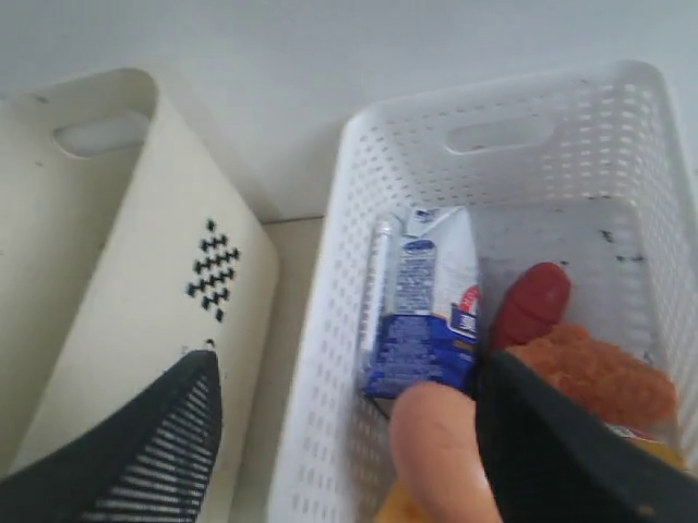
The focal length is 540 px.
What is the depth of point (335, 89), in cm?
28.0
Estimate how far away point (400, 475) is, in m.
0.206
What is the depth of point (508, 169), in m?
0.295
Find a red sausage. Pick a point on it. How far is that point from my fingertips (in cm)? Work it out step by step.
Where the fingertips would meet: at (353, 390), depth ~ 12.0 cm
Red sausage: at (529, 306), depth ~ 25.6 cm
Forward = object depth - fingertip depth = 25.6 - 12.0 = 13.6 cm
Right of the fingertips ~ 8.5 cm
Down from the fingertips ~ -0.2 cm
Distance = sqrt(forward**2 + right**2 + down**2) = sqrt(13.6**2 + 8.5**2 + (-0.2)**2) = 16.0 cm
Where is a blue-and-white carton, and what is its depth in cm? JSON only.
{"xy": [420, 316], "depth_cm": 24.8}
